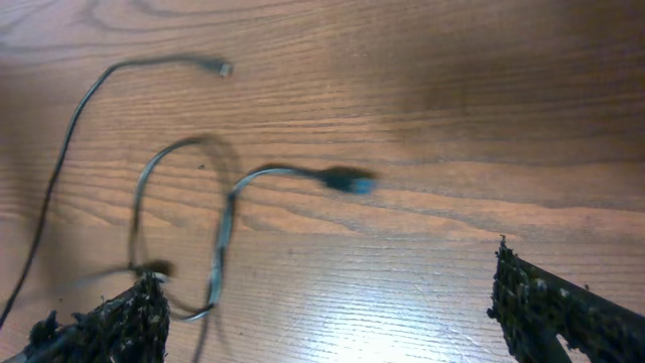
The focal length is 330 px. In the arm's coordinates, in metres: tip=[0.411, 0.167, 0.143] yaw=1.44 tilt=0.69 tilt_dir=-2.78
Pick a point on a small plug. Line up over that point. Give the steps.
Small plug: at (353, 180)
Going straight down, the gripper lands at: (396, 262)
Gap right in the picture ≈ -0.030 m
Gap up in the picture ≈ 0.060 m
Picture right, in the arm's axes = (cos(yaw), sin(yaw)) = (cos(1.44), sin(1.44)) = (0.130, 0.991)
Picture up, in the arm's axes = (-sin(yaw), cos(yaw)) = (-0.991, 0.130)
Move = gap right * picture right + gap up * picture up = -0.030 * (0.130, 0.991) + 0.060 * (-0.991, 0.130) = (-0.063, -0.022) m
Goal = tip + move = (0.411, 0.167) + (-0.063, -0.022) = (0.348, 0.145) m
Length of the move = sqrt((-0.063)^2 + (-0.022)^2) = 0.067 m
Lined up before moving (within 0.02 m)? 0.067 >= 0.02, so no
